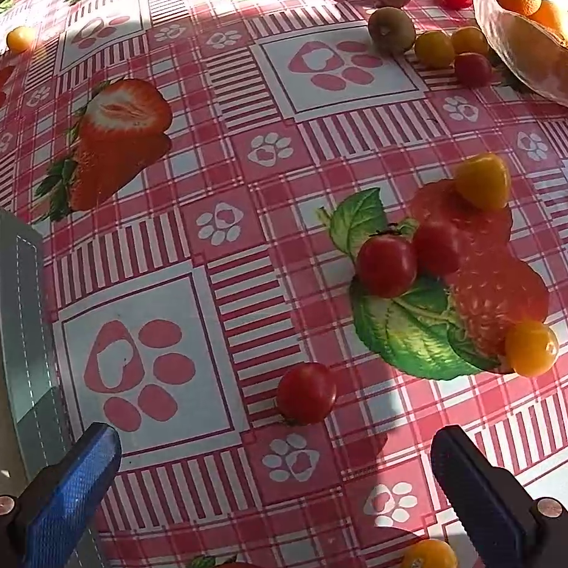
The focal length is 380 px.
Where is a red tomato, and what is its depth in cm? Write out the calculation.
Pixel: (307, 393)
Edges: (302, 363), (310, 425)
Span in the image = sqrt((310 - 302)^2 + (425 - 363)^2) = 63 px
Actual span ≈ 2.1 cm
Distance from the camera = focal length * actual span / span in the image = 380 * 2.1 / 63 = 12.7 cm
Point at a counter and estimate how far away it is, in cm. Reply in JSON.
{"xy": [209, 86], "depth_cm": 16.6}
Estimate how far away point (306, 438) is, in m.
0.129
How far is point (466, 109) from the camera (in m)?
0.149
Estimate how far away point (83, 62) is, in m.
0.185
